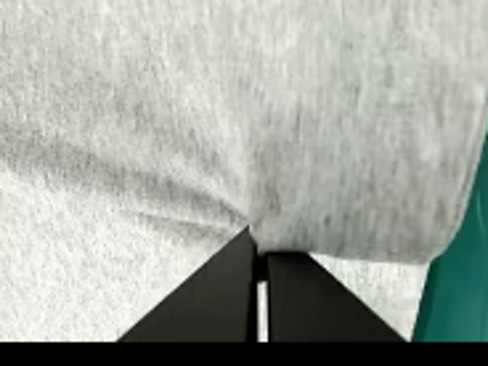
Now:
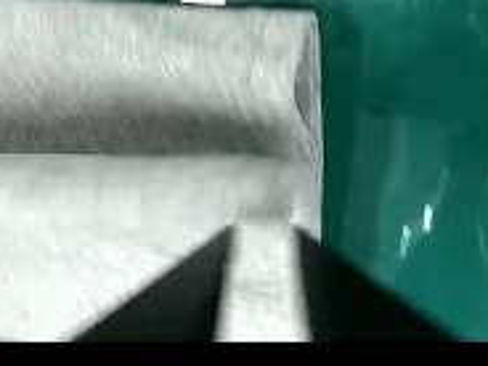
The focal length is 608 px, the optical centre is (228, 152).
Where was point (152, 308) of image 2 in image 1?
on the gripper
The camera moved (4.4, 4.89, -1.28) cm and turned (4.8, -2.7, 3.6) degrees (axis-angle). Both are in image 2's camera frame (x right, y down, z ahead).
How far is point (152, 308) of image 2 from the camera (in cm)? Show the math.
In image 1: it moves with the camera, so can't triangulate
Depth ≈ 11.5 cm
